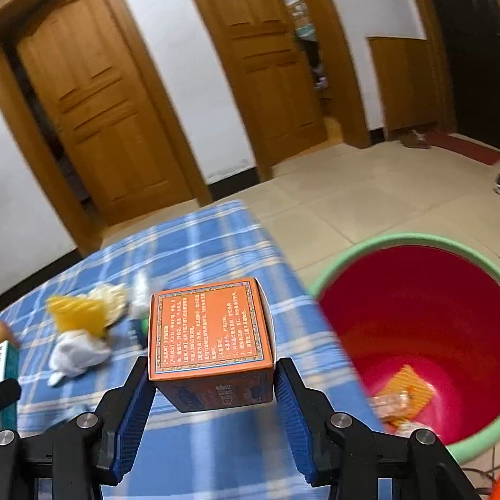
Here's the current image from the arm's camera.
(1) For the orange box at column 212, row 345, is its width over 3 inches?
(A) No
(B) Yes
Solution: A
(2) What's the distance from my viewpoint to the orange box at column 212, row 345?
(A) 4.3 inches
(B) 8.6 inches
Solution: A
